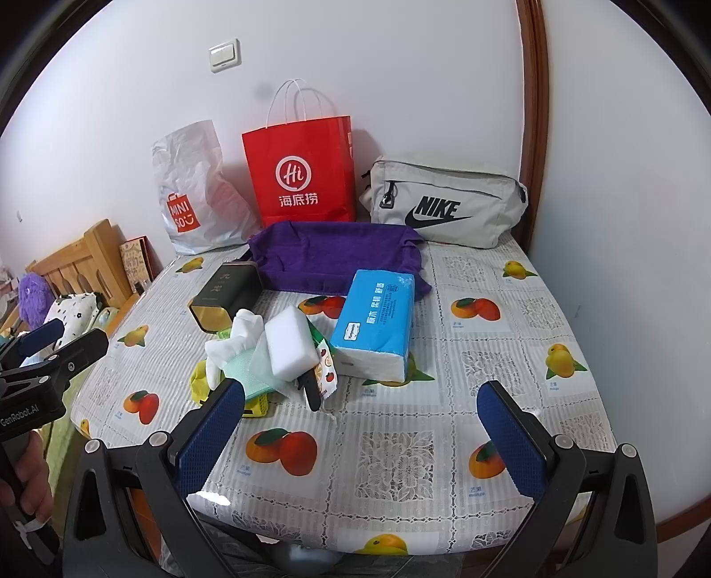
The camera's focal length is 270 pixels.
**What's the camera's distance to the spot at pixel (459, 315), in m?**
Close to 0.404 m.

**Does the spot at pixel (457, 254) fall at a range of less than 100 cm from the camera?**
yes

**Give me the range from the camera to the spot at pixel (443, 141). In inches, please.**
I'd say 23.6 in.

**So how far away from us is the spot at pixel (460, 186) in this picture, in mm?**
I'd estimate 519 mm.

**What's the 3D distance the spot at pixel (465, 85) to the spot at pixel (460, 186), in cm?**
Roughly 30.8 cm in a straight line.

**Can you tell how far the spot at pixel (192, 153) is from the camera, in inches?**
Depth: 17.6 in.

